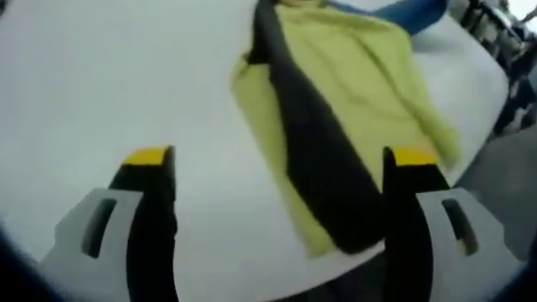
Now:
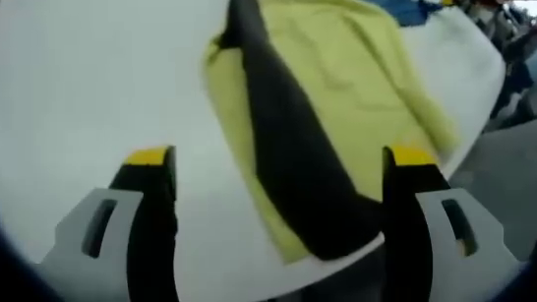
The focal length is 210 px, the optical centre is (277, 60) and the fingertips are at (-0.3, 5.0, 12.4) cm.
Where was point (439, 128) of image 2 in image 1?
[444, 137]
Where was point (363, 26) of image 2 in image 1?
[373, 45]
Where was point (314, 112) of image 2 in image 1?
[335, 119]
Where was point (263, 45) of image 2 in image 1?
[288, 62]
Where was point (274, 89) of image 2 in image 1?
[303, 101]
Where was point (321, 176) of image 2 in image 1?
[345, 174]
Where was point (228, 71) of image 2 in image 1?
[258, 85]
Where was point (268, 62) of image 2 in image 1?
[293, 76]
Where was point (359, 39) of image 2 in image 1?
[369, 57]
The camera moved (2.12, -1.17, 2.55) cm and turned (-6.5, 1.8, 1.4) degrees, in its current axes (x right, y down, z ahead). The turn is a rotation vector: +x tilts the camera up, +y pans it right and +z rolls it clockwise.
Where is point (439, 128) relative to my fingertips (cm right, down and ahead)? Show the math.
In image 1: (444, 137)
Lens distortion: too large to triangulate
Depth ≈ 19.5 cm
Right of the camera ≈ 20.3 cm
Down from the camera ≈ 8.6 cm
From the fingertips = (right, down, depth) − fingertips = (20.3, 8.6, 19.5) − (-0.3, 5.0, 12.4) = (20.6, 3.6, 7.1) cm
Would closing now pinch that exact spot? no
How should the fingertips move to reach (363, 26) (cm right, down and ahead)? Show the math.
In image 1: (373, 45)
Lens distortion: small
Without the rotation = (373, 45) rotated by (6.5, -1.8, -1.4) degrees = (366, 19)
Shift in y = 19 − 26 = -7 px, too small to triangulate
Depth ≈ 31.4 cm
Right of the camera ≈ 13.8 cm
Down from the camera ≈ -5.5 cm
From the fingertips = (right, down, depth) − fingertips = (13.8, -5.5, 31.4) − (-0.3, 5.0, 12.4) = (14.1, -10.5, 19.0) cm
Would closing now pinch that exact spot? no
